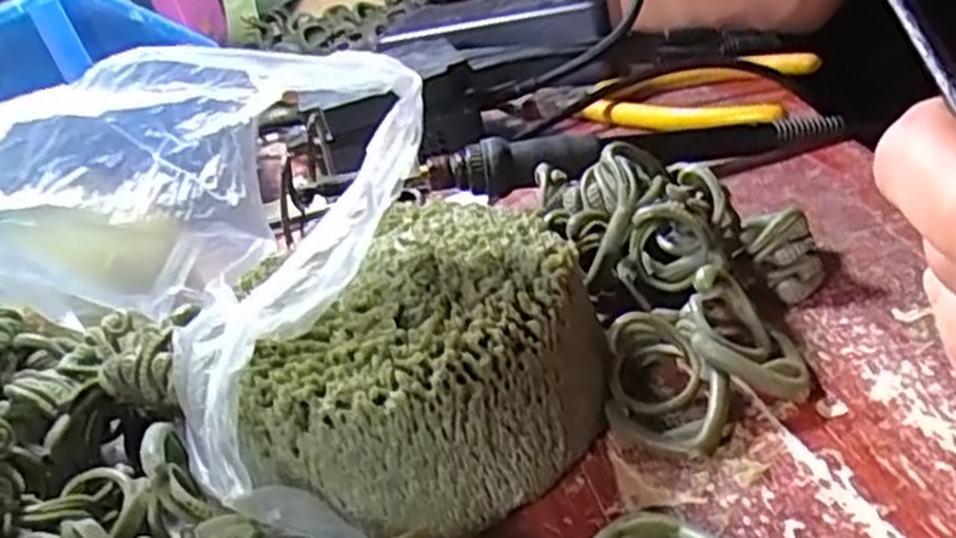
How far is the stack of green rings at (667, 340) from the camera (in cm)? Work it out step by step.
Edges: (661, 315), (661, 452)
True size ≈ 3.4 cm
Size in the image = 452 − 315 = 137 px
Focal length ≈ 820 px
Depth = focal length × true size ÷ size in the image = 820 × 3.4 ÷ 137 = 20.4 cm
